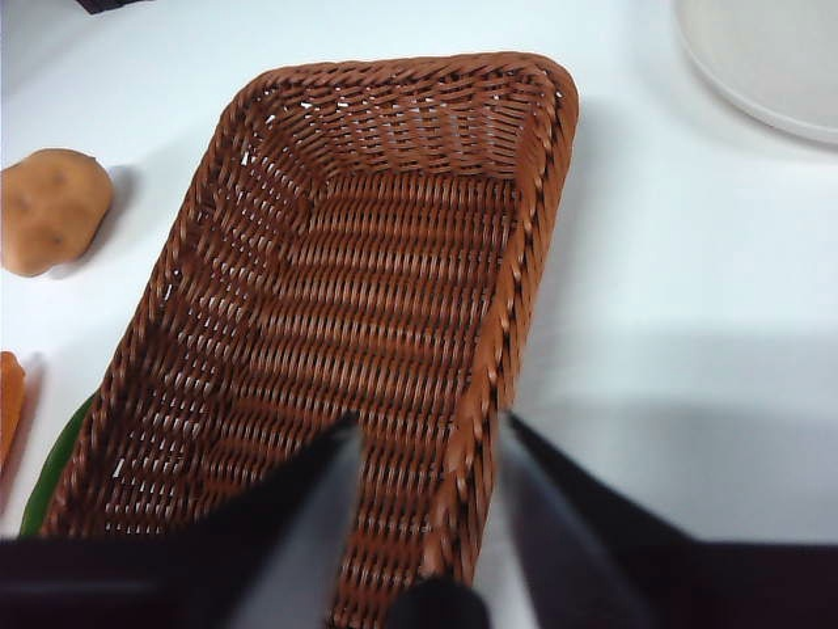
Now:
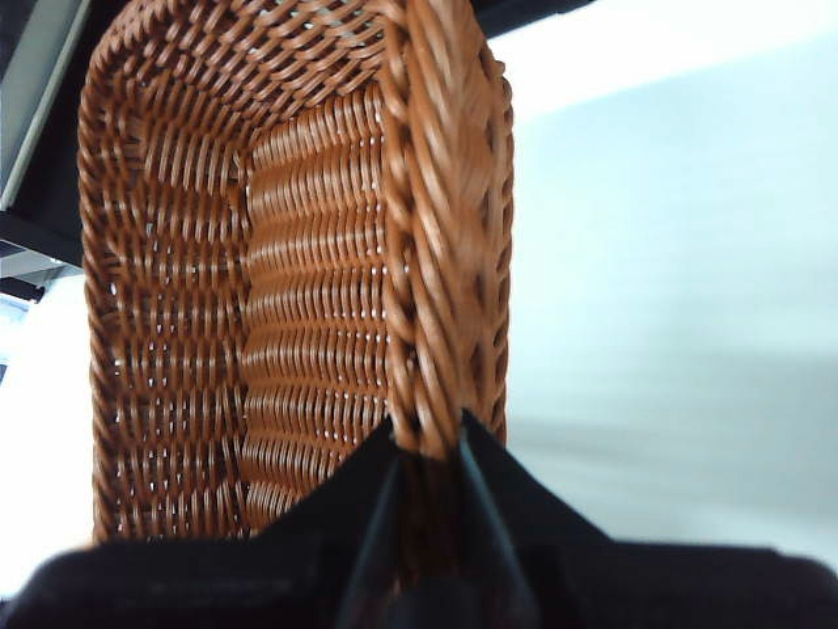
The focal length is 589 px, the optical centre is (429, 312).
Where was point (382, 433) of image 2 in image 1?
on the gripper
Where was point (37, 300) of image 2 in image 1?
out of view
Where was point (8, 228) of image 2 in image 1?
out of view
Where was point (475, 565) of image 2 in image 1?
on the gripper
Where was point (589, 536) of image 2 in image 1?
on the gripper
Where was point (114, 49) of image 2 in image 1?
moved
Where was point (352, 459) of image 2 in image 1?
on the gripper
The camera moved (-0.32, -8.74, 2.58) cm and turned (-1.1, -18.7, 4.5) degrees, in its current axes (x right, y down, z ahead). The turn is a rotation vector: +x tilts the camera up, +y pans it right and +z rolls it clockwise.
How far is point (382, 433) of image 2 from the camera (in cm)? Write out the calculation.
Same point in image 1: it moves with the camera, so can't triangulate
Depth by eye ≈ 11.6 cm
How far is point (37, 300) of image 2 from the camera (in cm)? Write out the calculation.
Same point in image 1: out of view, so can't triangulate
Depth by eye ≈ 73.6 cm
